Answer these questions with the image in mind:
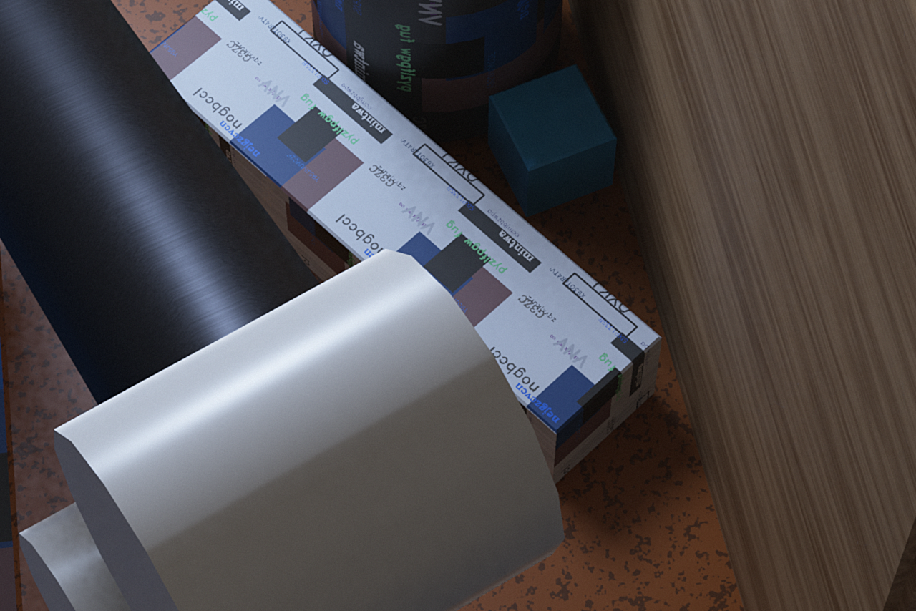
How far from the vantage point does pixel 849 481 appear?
70.5 cm

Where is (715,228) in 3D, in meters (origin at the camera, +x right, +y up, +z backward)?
(0.072, 0.021, -0.806)

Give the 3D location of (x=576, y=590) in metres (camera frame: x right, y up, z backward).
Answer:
(0.036, -0.086, -0.876)

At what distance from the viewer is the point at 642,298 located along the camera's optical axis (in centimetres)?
92.4

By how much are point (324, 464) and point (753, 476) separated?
33.0cm

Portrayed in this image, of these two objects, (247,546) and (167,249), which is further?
(167,249)

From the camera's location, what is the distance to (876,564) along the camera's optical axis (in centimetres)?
69.3

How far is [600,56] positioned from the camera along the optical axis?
0.94 metres

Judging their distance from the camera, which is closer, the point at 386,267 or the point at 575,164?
the point at 386,267

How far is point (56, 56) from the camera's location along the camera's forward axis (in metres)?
0.63

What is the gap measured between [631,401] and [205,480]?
0.40 m

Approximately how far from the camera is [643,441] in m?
0.90

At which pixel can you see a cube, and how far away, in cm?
[551,139], 91.6 cm

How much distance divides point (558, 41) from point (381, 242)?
0.11 meters

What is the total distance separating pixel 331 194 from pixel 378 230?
0.02 metres

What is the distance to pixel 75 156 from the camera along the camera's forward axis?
599mm

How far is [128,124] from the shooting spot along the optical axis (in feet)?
1.98

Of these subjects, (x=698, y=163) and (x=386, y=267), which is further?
(x=698, y=163)
